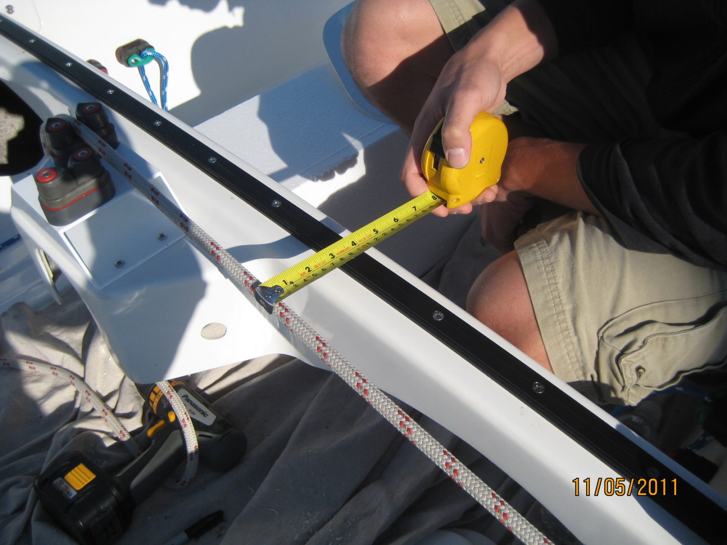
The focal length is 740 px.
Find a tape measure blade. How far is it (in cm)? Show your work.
Location: (352, 245)
Edges: (262, 285), (437, 197)
Apparent size = sqrt((437 - 262)**2 + (285 - 197)**2) = 196 px
Real size ~ 18.6 cm
Depth = focal length * real size / apparent size = 740 * 18.6 / 196 = 70.2 cm
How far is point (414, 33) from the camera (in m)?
0.92
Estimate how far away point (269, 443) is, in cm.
94.1
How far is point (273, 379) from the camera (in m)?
1.03
